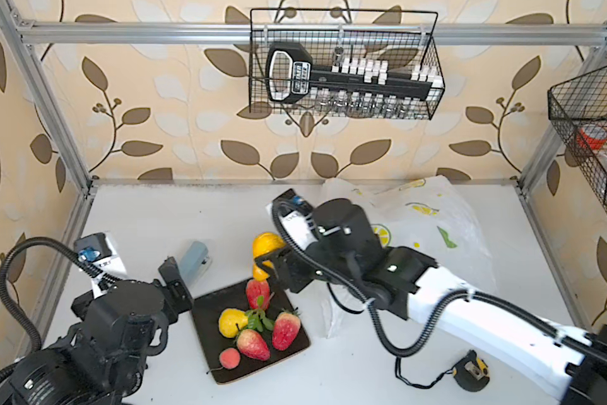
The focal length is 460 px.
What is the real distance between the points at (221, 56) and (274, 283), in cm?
52.9
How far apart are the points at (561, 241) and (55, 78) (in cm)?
126.3
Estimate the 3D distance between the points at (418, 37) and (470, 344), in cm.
64.5
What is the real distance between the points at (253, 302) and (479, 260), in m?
0.469
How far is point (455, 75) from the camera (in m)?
1.025
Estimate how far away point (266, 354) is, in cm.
89.8
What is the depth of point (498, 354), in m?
0.502
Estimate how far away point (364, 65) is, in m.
0.826
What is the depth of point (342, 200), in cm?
63.4
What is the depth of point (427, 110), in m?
0.924
